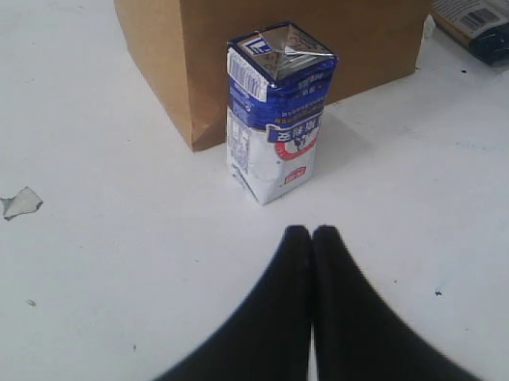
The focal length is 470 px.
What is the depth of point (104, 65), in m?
0.402
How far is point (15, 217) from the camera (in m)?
0.282
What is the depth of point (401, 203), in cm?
31.1
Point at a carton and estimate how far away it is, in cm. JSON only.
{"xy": [276, 111], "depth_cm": 24.5}
